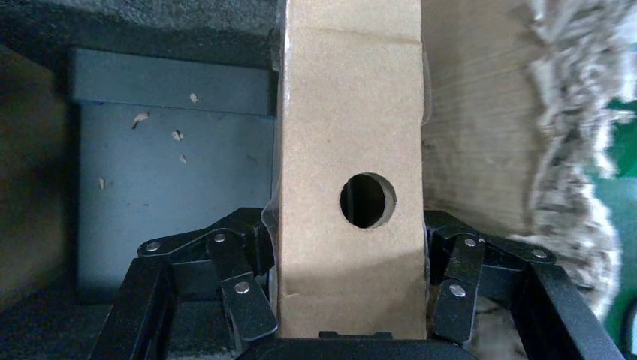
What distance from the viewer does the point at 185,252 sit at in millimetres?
105

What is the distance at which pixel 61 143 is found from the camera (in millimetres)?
262

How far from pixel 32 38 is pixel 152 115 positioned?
8.8 centimetres

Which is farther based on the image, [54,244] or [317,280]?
[54,244]

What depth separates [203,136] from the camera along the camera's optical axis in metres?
0.289

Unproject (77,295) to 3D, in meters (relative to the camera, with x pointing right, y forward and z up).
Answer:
(-0.209, 0.279, -0.096)

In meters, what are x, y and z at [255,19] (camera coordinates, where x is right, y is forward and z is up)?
(-0.043, 0.216, 0.109)

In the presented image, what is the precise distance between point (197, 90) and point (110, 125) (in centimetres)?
8.0

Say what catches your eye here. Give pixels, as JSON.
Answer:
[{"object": "box", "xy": [346, 112]}]

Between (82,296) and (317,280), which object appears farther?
(82,296)

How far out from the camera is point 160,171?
28.5 centimetres

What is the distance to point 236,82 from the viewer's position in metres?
0.276

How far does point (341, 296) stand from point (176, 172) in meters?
0.227

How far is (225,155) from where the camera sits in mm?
295

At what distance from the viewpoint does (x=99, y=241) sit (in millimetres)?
281

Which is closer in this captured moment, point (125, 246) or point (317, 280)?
point (317, 280)

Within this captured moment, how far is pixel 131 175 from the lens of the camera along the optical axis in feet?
0.919

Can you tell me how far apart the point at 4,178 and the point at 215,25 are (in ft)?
0.620
